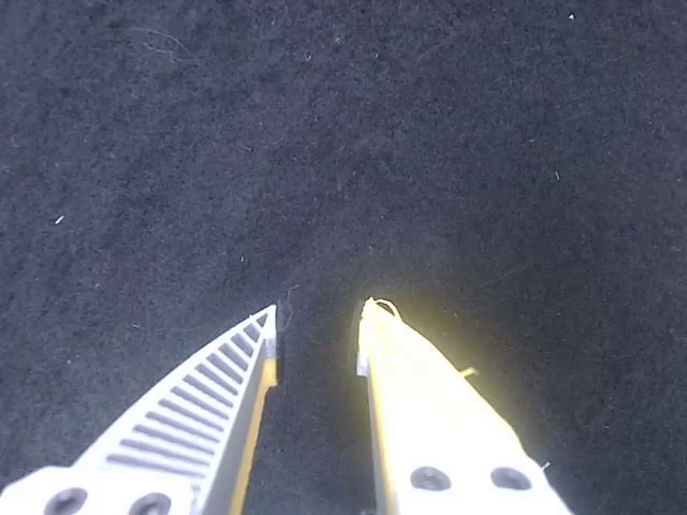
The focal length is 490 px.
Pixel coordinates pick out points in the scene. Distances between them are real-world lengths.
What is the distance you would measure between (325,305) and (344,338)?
12mm

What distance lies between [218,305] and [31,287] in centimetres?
5.6

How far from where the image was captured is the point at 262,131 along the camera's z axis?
0.159 metres

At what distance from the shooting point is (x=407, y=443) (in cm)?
8.4

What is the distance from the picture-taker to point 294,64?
0.162 meters

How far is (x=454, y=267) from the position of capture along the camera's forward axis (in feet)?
0.537

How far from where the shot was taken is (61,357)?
0.147 meters

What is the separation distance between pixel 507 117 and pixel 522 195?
2.8 cm

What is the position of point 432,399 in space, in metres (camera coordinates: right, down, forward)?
(0.020, 0.029, 0.095)

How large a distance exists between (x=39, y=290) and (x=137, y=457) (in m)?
0.090

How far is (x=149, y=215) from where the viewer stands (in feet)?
0.503

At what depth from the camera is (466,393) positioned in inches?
3.83

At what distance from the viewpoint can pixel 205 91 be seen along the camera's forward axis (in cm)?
15.8

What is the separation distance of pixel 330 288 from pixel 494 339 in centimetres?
5.8

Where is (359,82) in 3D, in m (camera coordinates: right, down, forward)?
(0.009, -0.057, 0.164)

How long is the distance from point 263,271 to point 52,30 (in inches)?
3.99

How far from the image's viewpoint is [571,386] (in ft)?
0.548

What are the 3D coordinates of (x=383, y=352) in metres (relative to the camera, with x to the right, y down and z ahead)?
(0.012, 0.023, 0.112)
